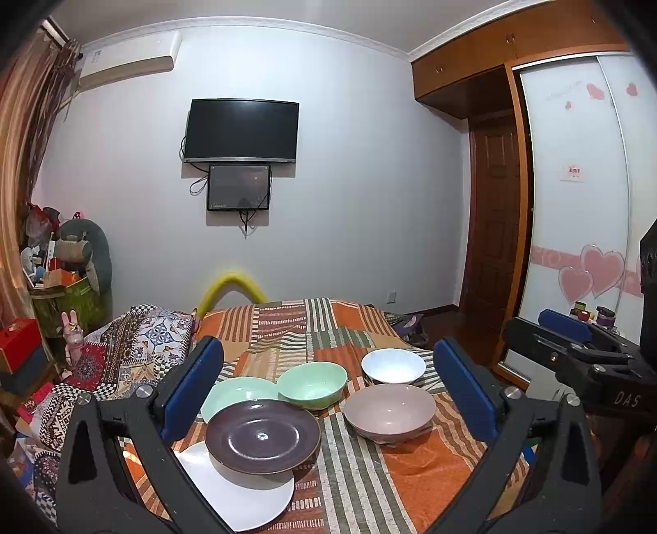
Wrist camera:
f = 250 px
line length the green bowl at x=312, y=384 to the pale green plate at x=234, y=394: 18 cm
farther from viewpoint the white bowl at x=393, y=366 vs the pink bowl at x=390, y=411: the white bowl
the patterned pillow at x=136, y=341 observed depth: 63 cm
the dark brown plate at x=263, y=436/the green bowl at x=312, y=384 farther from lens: the green bowl
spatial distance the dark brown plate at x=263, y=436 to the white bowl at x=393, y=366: 34 cm
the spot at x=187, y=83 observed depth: 117 cm
